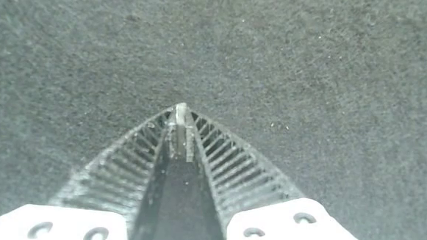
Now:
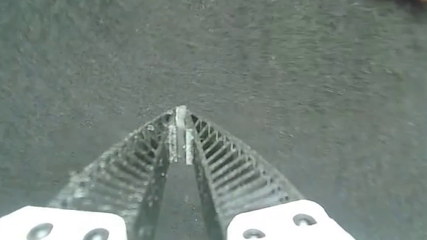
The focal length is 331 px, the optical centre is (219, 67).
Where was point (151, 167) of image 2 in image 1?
on the gripper
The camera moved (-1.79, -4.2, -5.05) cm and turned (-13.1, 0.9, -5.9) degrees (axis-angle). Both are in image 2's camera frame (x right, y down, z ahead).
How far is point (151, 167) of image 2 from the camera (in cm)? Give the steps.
Same point in image 1: it moves with the camera, so can't triangulate
Estimated depth: about 9.8 cm
